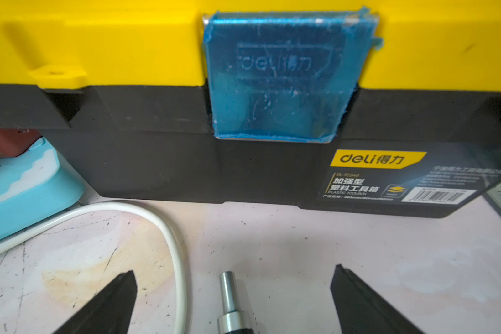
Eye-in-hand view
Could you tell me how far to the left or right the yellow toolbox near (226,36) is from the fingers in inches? 0.1 to the left
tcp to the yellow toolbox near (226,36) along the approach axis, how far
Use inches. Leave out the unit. 1.2
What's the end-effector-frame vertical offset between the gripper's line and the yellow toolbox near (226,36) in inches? 3.6 up
